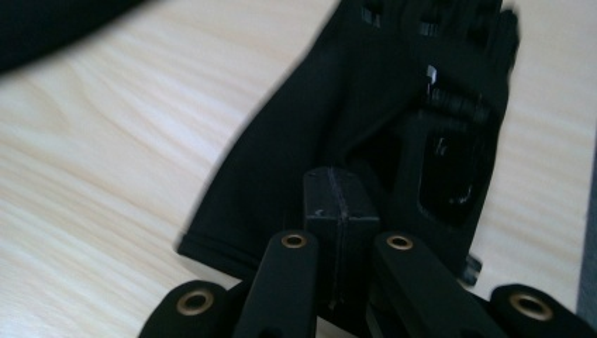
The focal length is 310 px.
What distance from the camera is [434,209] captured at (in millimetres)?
101

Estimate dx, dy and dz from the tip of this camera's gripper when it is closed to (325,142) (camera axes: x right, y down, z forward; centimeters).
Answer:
(0.2, -1.6, 0.5)

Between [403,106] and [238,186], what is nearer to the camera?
[238,186]

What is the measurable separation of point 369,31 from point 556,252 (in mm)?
133

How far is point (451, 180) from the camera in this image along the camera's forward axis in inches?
4.25

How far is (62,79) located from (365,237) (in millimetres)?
162

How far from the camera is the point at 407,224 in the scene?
0.10m

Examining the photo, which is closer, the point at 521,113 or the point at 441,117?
the point at 441,117

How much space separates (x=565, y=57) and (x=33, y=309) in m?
0.27

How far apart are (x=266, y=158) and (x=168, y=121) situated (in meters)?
0.06

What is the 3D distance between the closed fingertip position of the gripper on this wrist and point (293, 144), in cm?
1.9

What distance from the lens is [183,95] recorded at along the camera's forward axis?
14.7 cm

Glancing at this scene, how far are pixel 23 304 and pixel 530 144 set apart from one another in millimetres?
212

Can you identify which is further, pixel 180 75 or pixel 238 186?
pixel 180 75

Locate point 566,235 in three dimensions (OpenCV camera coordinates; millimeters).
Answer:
(108, 27, 122)

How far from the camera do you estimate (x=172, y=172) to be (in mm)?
129

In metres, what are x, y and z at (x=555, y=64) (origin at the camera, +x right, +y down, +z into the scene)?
(0.138, -0.056, 0.162)

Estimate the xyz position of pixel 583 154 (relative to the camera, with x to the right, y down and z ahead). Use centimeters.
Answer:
(13.0, -0.7, 13.8)

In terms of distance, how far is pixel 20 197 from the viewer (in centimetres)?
12.1

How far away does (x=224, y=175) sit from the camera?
0.348 feet

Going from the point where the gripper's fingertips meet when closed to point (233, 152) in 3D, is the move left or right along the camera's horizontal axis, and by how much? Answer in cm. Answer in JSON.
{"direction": "left", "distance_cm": 3.3}

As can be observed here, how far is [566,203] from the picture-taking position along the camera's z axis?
0.13 metres

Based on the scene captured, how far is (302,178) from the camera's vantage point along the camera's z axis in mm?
104

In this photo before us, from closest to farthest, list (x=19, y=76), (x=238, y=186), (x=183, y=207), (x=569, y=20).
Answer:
(x=238, y=186), (x=183, y=207), (x=19, y=76), (x=569, y=20)

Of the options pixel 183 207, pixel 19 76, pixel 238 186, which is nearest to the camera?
pixel 238 186

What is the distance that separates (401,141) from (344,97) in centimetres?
3.3

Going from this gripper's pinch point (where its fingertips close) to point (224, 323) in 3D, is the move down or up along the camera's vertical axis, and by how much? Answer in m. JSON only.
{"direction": "down", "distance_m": 0.021}
